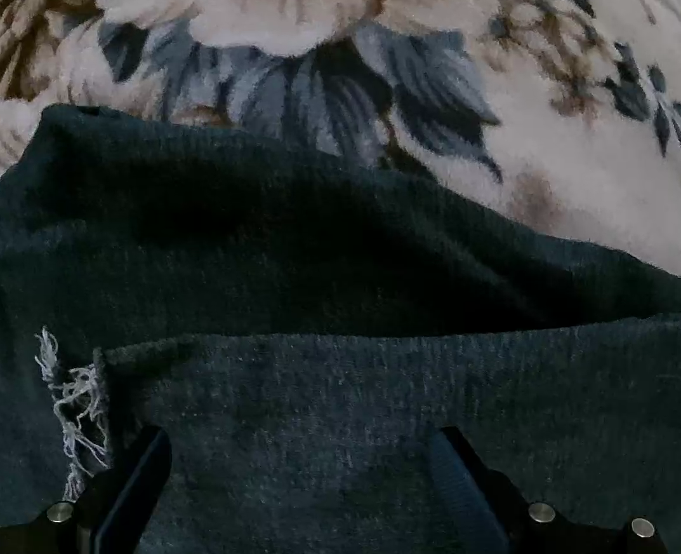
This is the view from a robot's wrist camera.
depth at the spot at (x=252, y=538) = 144 mm
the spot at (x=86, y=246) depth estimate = 142 mm
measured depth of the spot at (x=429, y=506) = 143 mm
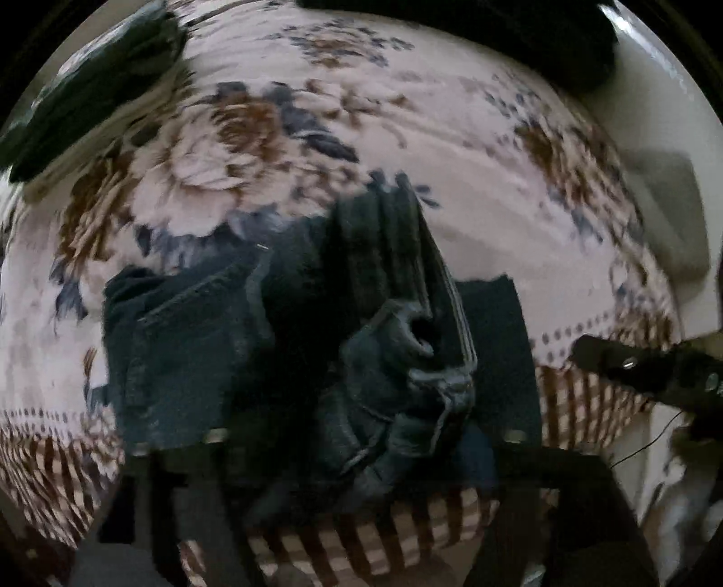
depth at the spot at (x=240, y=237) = 182 mm
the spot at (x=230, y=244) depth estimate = 180 mm
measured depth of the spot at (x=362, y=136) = 207 mm
